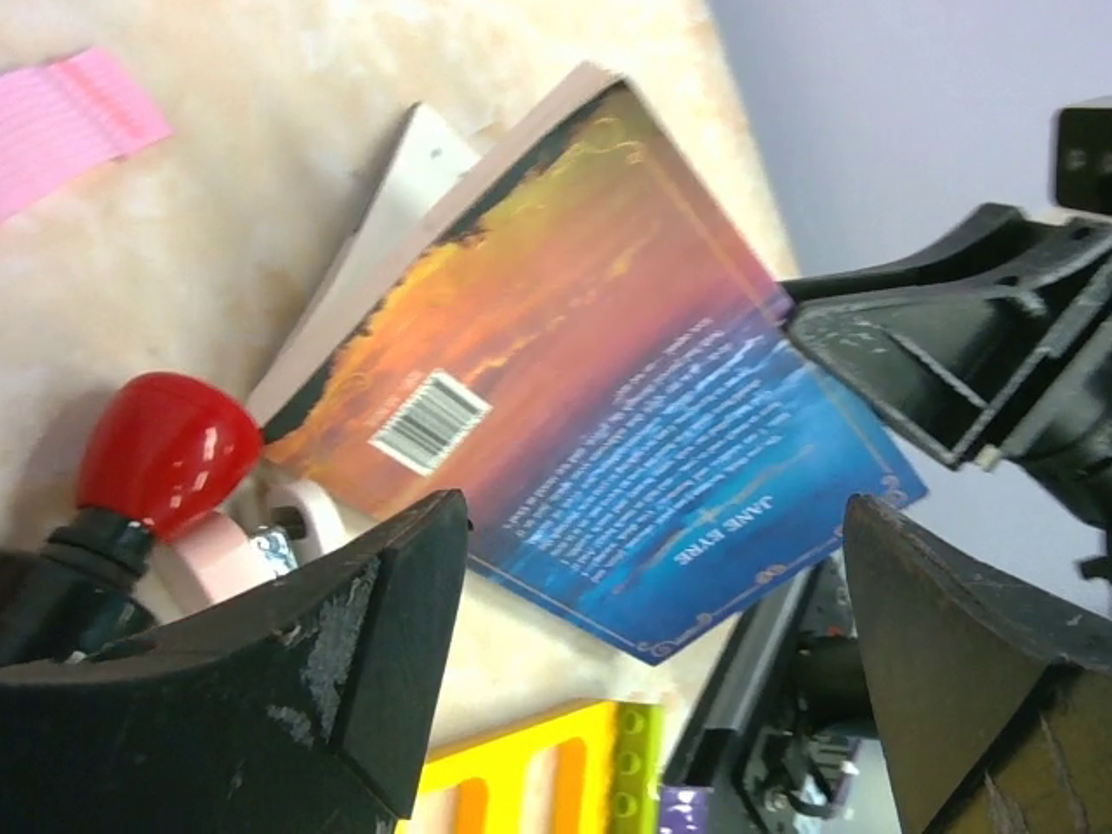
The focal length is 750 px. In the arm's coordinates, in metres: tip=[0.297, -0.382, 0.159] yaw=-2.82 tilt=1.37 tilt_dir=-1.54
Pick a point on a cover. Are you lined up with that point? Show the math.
Cover: pixel (574, 381)
Spot straight below the gripper: (272, 572)
Error right in the picture ≈ 0.052 m
Error up in the picture ≈ 0.063 m
Picture right, in the arm's axes = (cos(yaw), sin(yaw)) = (cos(-2.82), sin(-2.82)) = (-0.949, -0.316)
Picture up, in the arm's axes = (-sin(yaw), cos(yaw)) = (0.316, -0.949)
Move = error right · picture right + error up · picture up = 0.052 · (-0.949, -0.316) + 0.063 · (0.316, -0.949) = (-0.029, -0.076) m
Target = tip + move = (0.297, -0.382) + (-0.029, -0.076) = (0.268, -0.458) m
Length of the move = √((-0.029)² + (-0.076)²) = 0.081 m
Lined up (within 0.02 m)? 0.081 ≥ 0.02, so no
